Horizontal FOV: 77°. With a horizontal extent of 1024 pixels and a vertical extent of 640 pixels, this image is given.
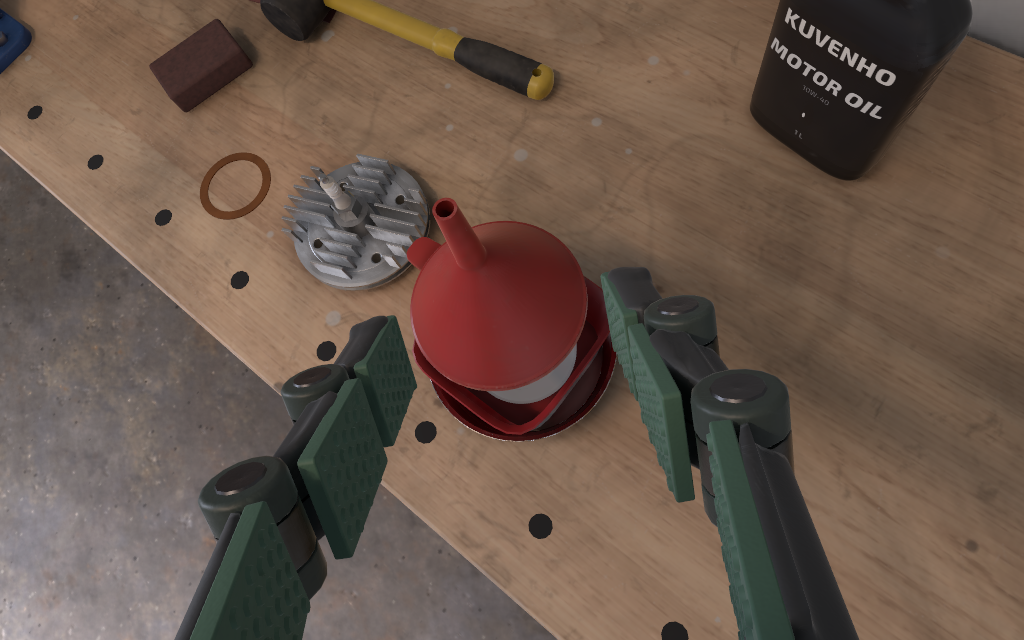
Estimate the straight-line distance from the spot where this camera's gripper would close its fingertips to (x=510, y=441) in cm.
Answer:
31.5

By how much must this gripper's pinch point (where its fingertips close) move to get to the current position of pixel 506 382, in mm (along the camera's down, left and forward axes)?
(27, 1, 217)

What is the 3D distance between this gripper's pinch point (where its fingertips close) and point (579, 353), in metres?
0.345

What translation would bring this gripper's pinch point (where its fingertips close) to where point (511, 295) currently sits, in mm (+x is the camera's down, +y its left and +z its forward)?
(-25, -2, 189)

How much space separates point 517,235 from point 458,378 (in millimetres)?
95

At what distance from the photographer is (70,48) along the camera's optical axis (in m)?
0.747

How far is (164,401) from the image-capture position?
5.149 feet

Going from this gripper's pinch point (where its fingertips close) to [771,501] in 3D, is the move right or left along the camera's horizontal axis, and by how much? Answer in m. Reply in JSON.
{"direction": "right", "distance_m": 0.036}

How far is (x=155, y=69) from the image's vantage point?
67.5cm

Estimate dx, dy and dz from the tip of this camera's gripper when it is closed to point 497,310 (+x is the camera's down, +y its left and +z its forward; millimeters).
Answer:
(-16, 6, 190)

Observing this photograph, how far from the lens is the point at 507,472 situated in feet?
1.670

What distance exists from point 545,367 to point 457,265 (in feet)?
0.281

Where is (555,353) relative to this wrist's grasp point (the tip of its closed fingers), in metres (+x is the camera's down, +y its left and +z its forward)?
(0.009, -0.028, 0.216)

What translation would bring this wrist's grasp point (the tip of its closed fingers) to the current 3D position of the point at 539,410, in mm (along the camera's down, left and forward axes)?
(60, -24, 331)

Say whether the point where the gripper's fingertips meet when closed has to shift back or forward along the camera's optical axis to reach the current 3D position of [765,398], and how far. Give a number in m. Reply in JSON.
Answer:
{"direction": "back", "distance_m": 0.066}

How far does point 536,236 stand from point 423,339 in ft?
0.315

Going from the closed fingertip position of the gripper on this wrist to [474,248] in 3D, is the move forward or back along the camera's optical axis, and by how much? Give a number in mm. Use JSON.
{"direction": "forward", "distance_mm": 159}

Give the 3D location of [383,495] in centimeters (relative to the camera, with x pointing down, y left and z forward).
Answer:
(38.5, 28.2, 140.8)

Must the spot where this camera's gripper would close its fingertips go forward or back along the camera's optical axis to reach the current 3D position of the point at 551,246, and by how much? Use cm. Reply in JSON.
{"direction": "forward", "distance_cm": 23.1}

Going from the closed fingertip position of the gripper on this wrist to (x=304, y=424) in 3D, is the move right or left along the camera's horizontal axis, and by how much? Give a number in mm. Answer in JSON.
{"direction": "left", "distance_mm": 41}
